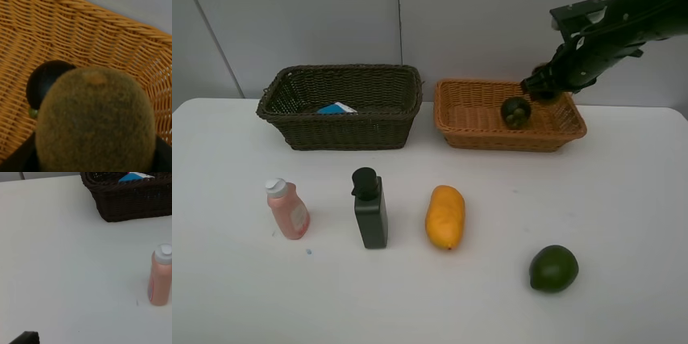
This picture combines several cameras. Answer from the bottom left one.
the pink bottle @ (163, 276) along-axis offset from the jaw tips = 226 mm.
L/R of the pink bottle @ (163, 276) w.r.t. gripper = Right.
